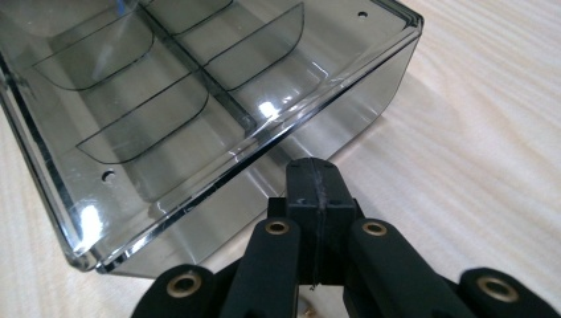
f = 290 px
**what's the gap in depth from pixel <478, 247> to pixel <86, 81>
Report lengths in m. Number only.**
0.058

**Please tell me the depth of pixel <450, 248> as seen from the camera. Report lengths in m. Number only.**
0.108

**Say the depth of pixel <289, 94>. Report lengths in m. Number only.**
0.139

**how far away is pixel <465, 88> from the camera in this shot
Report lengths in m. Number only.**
0.140

